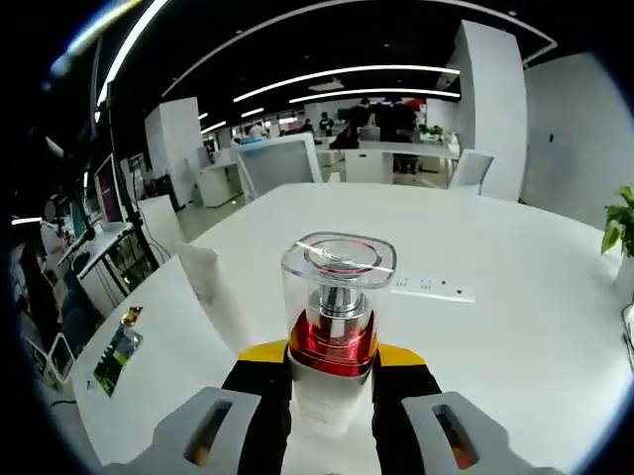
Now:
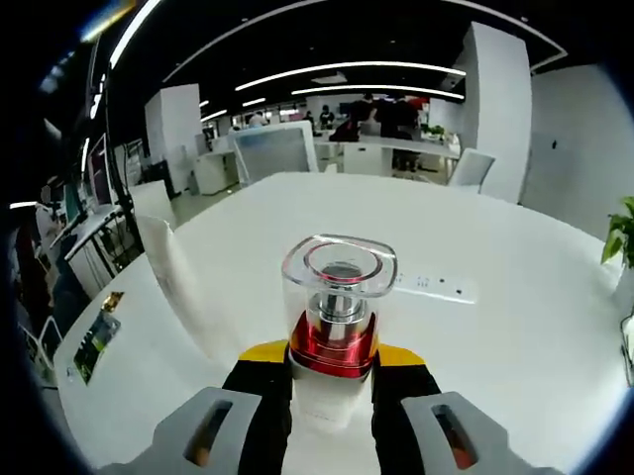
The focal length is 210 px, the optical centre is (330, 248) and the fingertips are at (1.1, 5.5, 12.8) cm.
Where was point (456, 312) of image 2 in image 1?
[456, 311]
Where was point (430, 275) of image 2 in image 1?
[432, 278]
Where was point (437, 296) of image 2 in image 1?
[439, 297]
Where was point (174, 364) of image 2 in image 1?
[200, 373]
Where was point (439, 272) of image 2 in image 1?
[440, 274]
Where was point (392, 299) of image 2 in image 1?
[394, 299]
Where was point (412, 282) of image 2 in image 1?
[415, 285]
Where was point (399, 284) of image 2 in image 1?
[403, 288]
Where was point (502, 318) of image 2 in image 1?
[501, 314]
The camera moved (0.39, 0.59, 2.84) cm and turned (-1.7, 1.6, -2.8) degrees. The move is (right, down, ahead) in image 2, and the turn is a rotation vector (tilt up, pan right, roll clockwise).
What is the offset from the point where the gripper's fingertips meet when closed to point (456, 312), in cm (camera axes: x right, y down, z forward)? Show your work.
Same point in image 1: (456, 311)
Lens distortion: too large to triangulate
Depth by eye: about 24.1 cm
Right of the camera: about 17.2 cm
Down from the camera: about 8.8 cm
Offset = (right, down, depth) - fingertips = (17.2, 8.8, 24.1) - (1.1, 5.5, 12.8) = (16.1, 3.3, 11.3) cm
Between the fingers? no
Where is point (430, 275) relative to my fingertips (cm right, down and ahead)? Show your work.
Same point in image 1: (432, 278)
Lens distortion: small
Corrected for the turn = (432, 278) rotated by (1.7, -1.6, 2.8) degrees = (423, 276)
Shift in x = 423 - 430 = -7 px, too small to triangulate
Depth by eye: about 30.6 cm
Right of the camera: about 16.0 cm
Down from the camera: about 4.4 cm
Offset = (right, down, depth) - fingertips = (16.0, 4.4, 30.6) - (1.1, 5.5, 12.8) = (14.9, -1.1, 17.8) cm
Between the fingers? no
